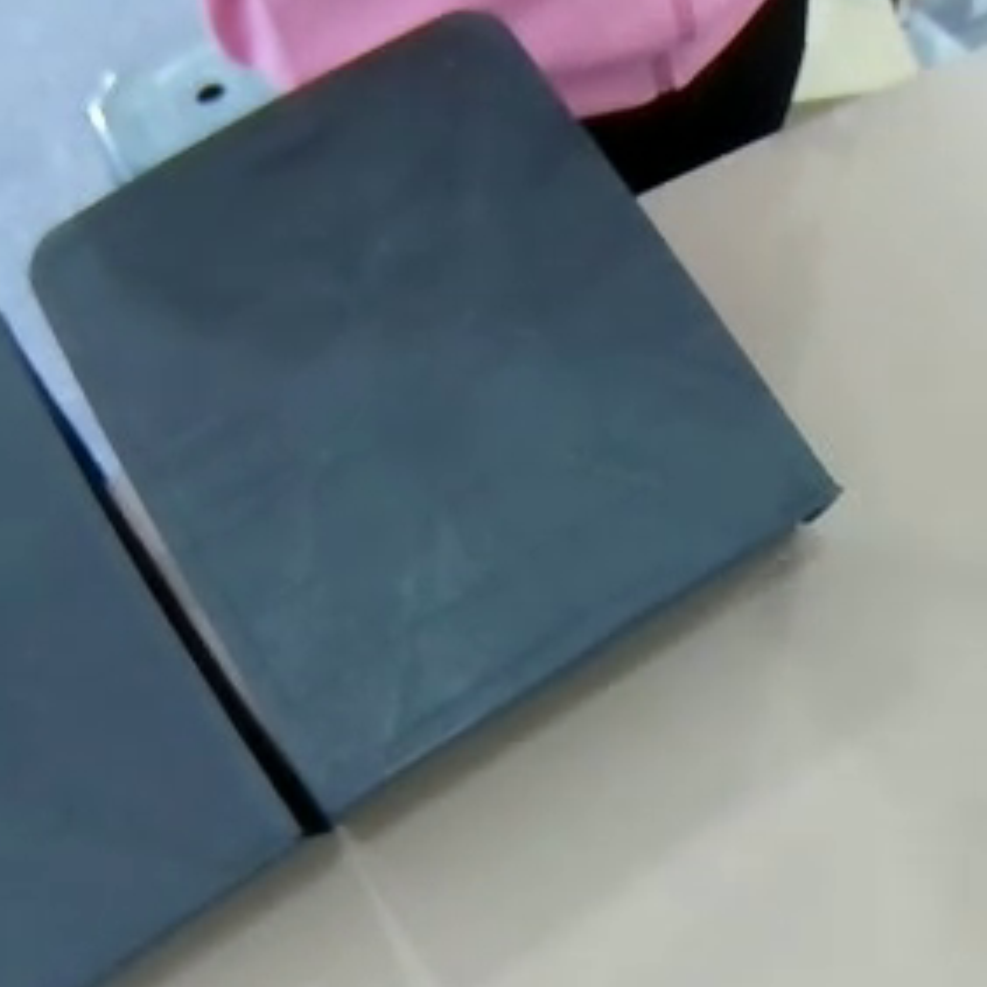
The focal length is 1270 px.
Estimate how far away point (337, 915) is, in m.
0.46
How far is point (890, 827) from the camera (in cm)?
47.0
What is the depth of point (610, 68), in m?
0.62
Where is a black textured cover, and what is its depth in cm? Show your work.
Pixel: (435, 421)
Edges: (166, 542), (655, 234)
Span in pixels = √((655 - 166)² + (542 - 234)²) = 578 px
True span ≈ 21.3 cm
Depth = focal length × true span / span in pixels = 1270 × 21.3 / 578 = 46.8 cm
